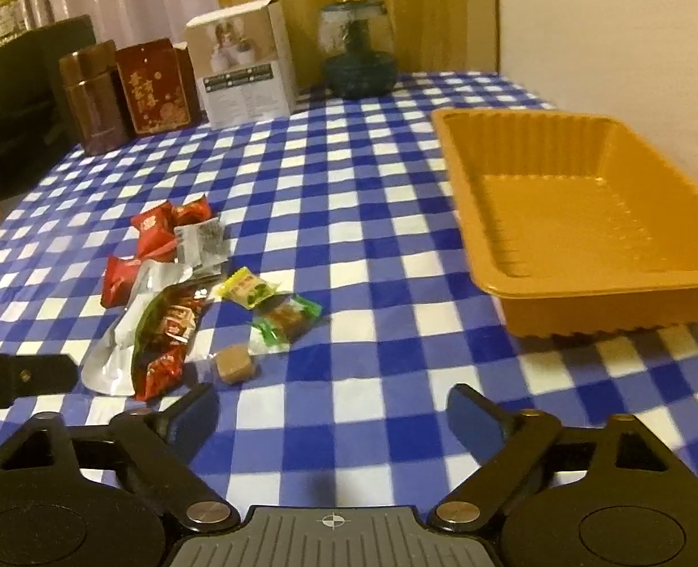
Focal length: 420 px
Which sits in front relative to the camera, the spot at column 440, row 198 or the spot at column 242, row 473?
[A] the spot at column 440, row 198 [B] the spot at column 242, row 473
[B] the spot at column 242, row 473
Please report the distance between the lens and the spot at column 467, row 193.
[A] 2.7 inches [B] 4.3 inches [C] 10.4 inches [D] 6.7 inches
[C] 10.4 inches
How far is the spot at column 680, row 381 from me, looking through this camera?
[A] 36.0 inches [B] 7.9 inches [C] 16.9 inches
[B] 7.9 inches
